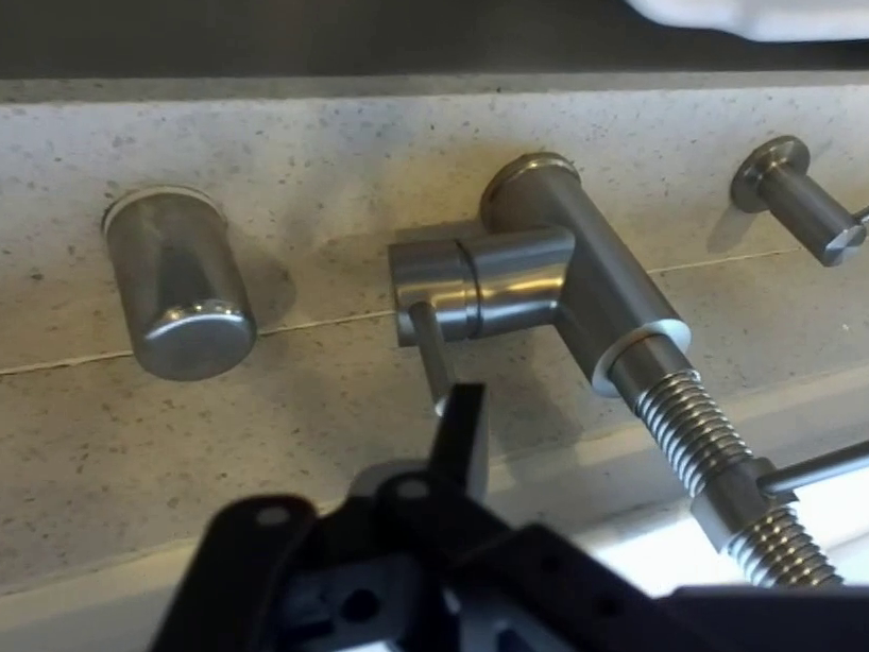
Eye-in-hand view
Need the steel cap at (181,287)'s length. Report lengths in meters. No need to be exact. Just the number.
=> 0.08
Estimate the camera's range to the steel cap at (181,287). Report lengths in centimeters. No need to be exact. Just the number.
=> 28
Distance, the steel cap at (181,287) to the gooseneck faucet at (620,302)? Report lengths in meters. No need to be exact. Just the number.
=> 0.17
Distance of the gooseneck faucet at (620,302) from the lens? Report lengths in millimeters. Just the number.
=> 323
